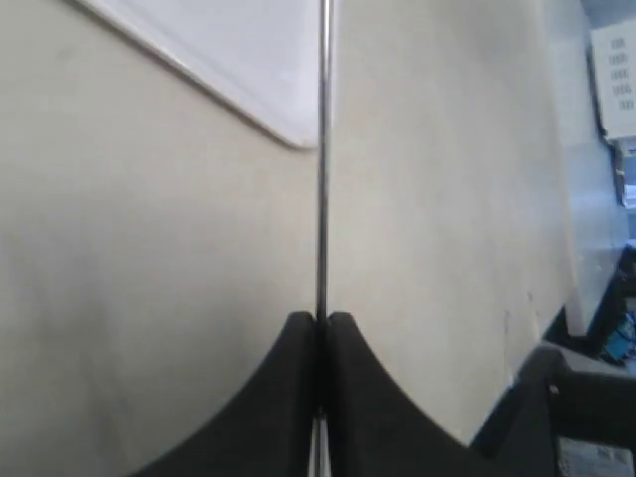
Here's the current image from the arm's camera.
1. Can you tell me which is farther away, pixel (340, 449) or pixel (85, 31)?
pixel (85, 31)
2. How far does the camera sit from pixel (66, 74)?
about 14.0 centimeters
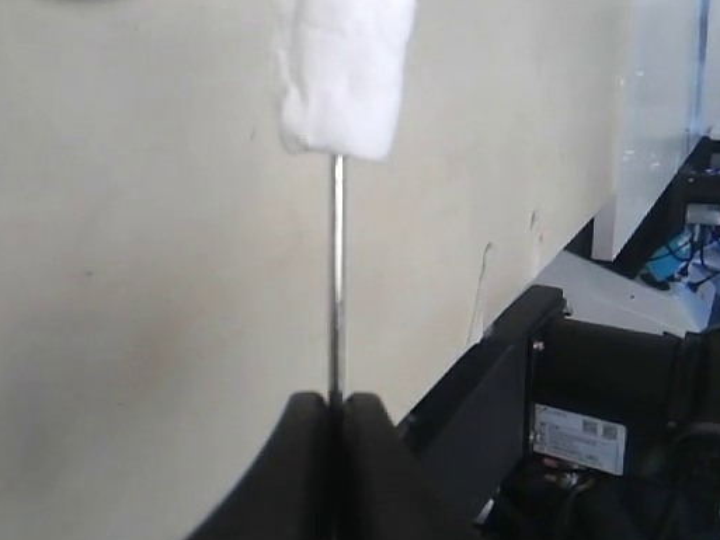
3. Can you tell me which is farther away, pixel (374, 226) or pixel (270, 162)?
pixel (374, 226)
4. How far does the camera sit from pixel (665, 494)?
about 48.0 centimeters
